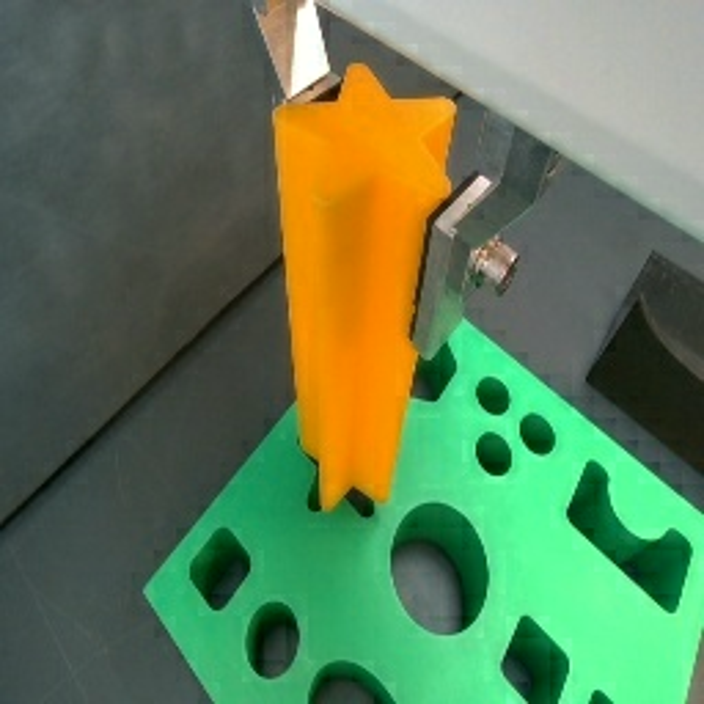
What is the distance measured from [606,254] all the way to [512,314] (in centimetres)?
12.1

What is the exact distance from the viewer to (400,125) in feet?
0.417

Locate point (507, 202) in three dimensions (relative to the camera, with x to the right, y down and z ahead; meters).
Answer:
(0.040, -0.028, 0.104)

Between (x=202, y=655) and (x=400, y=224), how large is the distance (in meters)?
0.185

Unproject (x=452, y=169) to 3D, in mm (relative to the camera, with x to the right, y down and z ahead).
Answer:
(117, -150, 462)

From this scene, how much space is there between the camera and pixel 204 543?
9.20 inches

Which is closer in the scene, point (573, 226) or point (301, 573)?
point (301, 573)

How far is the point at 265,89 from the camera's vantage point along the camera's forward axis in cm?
37.1

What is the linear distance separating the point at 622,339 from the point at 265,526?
267 mm

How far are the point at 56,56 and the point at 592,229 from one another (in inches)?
18.30

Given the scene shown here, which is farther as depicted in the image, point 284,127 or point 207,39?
point 207,39

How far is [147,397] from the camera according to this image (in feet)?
1.077

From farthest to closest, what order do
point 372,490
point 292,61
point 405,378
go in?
1. point 372,490
2. point 405,378
3. point 292,61

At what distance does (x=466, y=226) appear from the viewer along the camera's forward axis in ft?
0.358

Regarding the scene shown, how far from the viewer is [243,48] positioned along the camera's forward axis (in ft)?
1.171

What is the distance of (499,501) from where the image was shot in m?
0.248

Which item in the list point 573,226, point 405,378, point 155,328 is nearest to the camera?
point 405,378

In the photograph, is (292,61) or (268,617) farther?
(268,617)

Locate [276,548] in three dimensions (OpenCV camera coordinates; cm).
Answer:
(-3.7, 7.9, 23.3)

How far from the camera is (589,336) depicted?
366mm

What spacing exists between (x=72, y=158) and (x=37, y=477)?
6.42 inches

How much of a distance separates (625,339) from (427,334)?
24.8 cm

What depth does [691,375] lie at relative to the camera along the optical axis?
28.5 centimetres
